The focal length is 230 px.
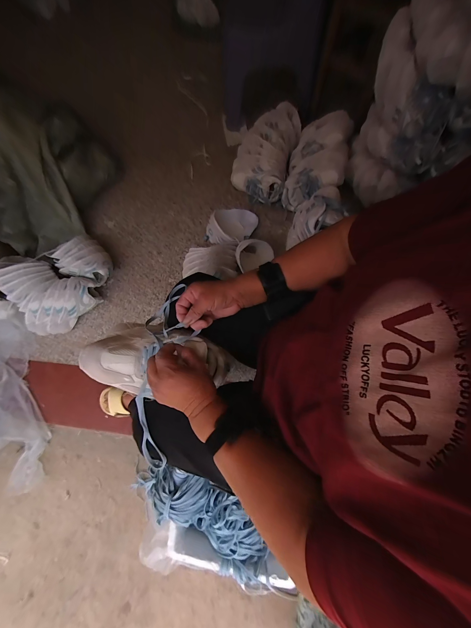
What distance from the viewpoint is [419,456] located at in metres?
0.154

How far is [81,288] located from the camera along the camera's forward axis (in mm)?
840

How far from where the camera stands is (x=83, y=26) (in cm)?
99.2

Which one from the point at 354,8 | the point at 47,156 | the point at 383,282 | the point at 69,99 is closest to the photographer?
the point at 383,282

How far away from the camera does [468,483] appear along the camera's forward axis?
0.428ft

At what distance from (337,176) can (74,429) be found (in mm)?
1284

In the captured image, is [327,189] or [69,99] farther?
[69,99]

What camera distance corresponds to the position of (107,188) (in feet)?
3.564

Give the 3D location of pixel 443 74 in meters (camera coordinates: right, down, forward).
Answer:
(0.495, -0.569, 0.553)

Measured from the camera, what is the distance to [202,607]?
0.727 meters

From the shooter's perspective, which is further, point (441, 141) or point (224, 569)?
point (441, 141)

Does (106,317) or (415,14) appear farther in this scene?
(106,317)

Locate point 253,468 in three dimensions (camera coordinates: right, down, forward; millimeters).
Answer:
(23, 189, 285)

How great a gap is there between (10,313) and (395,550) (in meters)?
1.280

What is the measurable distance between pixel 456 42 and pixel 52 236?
138.1 centimetres

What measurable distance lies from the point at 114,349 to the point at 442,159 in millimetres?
1052

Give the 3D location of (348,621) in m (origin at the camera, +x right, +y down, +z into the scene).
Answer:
(0.088, 0.240, 0.181)

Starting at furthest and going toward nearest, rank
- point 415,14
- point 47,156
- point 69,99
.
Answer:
1. point 69,99
2. point 47,156
3. point 415,14

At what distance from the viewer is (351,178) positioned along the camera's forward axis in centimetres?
87.0

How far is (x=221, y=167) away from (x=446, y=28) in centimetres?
77.5

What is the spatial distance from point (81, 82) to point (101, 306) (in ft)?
3.754

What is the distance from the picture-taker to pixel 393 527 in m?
0.156

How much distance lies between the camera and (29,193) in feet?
3.107
